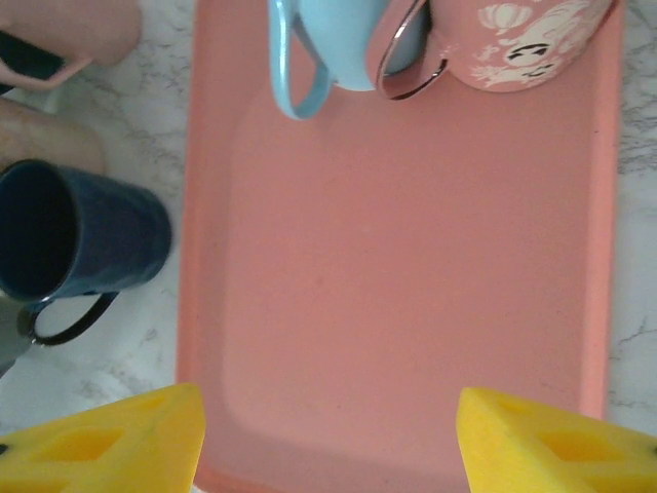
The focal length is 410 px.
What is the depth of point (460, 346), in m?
0.240
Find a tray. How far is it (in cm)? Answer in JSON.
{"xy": [412, 267], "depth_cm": 25.0}
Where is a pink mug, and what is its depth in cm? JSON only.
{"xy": [512, 40], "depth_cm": 17.7}
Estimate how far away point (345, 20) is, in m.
0.195
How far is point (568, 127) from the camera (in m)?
0.223
